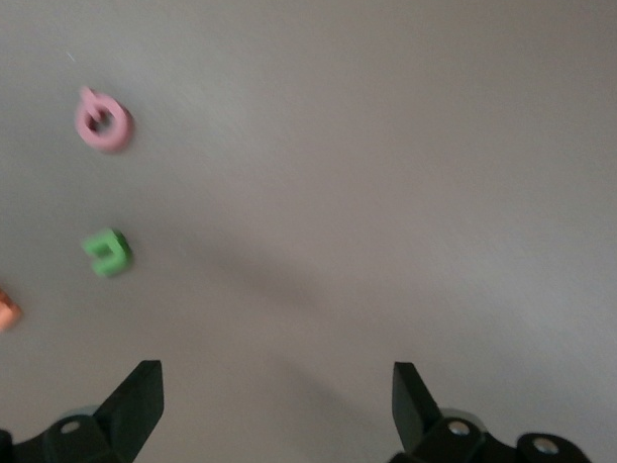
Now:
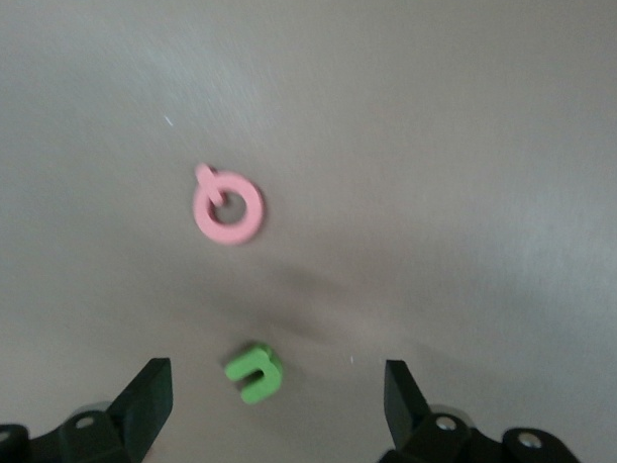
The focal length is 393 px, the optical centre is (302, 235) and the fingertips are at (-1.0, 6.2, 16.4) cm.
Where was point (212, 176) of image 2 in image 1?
[92, 96]
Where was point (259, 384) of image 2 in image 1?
[105, 257]
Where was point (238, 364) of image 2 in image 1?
[92, 239]
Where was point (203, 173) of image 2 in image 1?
[85, 92]
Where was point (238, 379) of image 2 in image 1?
[90, 252]
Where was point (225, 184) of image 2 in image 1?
[101, 103]
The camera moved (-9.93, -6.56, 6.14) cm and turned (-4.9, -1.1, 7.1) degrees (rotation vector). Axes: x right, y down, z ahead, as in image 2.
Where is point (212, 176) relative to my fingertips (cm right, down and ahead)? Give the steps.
Same point in image 1: (92, 96)
Lens distortion: small
With the camera's turn undone = (92, 96) rotated by (4.9, 1.1, -7.1) degrees = (77, 86)
Disparity in x = 77 - 212 = -135 px
Pixels from centre = 77 - 302 = -225 px
Depth = (focal length * move right - pixels from centre * move ahead) / disparity = (393 * (-9.93) - (-225) * 6.14) / (-135) = (-3902.49 - (-1381.5)) / (-135) = -2520.99 / (-135) = 18.7 cm
Right of the camera = (x - centre x) * depth / focal length = (212 - 302) * 18.7 / 393 = -4.3 cm
Down from the camera = (y - centre y) * depth / focal length = (176 - 235) * 18.7 / 393 = -2.8 cm
From the fingertips = (right, down, depth) - fingertips = (-4.3, -2.8, 18.7) - (-1.0, 6.2, 16.4) = (-3.3, -9.0, 2.3) cm
Would closing now pinch that exact spot? no
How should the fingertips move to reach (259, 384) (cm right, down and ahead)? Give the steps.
Same point in image 1: (105, 257)
Lens distortion: small
With the camera's turn undone = (105, 257) rotated by (4.9, 1.1, -7.1) degrees = (117, 247)
Disparity in x = 117 - 259 = -142 px
Pixels from centre = 117 - 302 = -185 px
Depth = (focal length * move right - pixels from centre * move ahead) / disparity = (393 * (-9.93) - (-185) * 6.14) / (-142) = (-3902.49 - (-1135.9)) / (-142) = -2766.59 / (-142) = 19.5 cm
Right of the camera = (x - centre x) * depth / focal length = (259 - 302) * 19.5 / 393 = -2.1 cm
Down from the camera = (y - centre y) * depth / focal length = (384 - 235) * 19.5 / 393 = 7.4 cm
From the fingertips = (right, down, depth) - fingertips = (-2.1, 7.4, 19.5) - (-1.0, 6.2, 16.4) = (-1.1, 1.2, 3.1) cm
Would closing now pinch that exact spot? no
